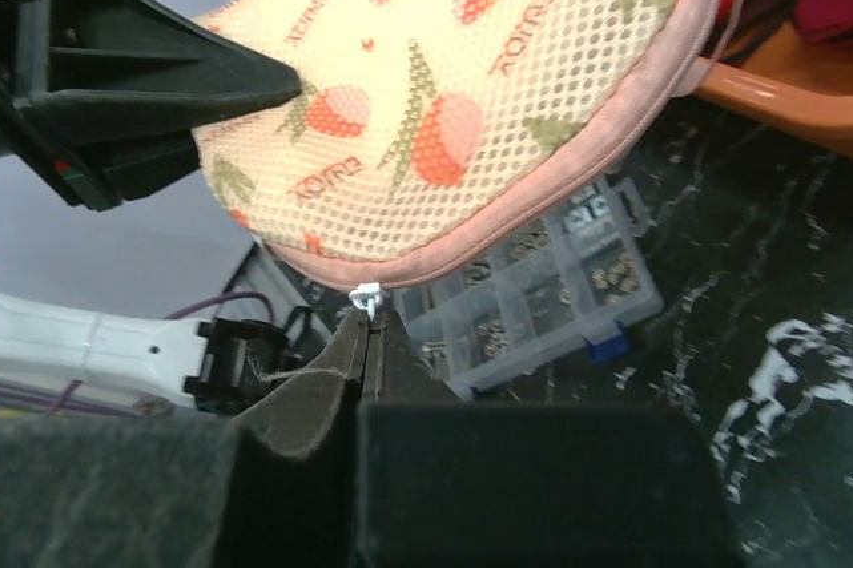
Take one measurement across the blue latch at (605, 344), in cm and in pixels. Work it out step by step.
Physical size ≈ 2.6 cm
Opposite edges: (589, 353), (627, 334)
Apparent size = sqrt((627 - 589)^2 + (353 - 334)^2) = 42 px
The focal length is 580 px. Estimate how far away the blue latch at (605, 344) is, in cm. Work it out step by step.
Depth = focal length * physical size / apparent size = 580 * 2.6 / 42 = 35.9 cm
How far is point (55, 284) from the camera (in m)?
0.68
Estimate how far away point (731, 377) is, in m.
0.33
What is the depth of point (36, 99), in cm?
17.3
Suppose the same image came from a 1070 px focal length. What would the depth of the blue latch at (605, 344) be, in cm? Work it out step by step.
Depth = focal length * physical size / apparent size = 1070 * 2.6 / 42 = 66.2 cm
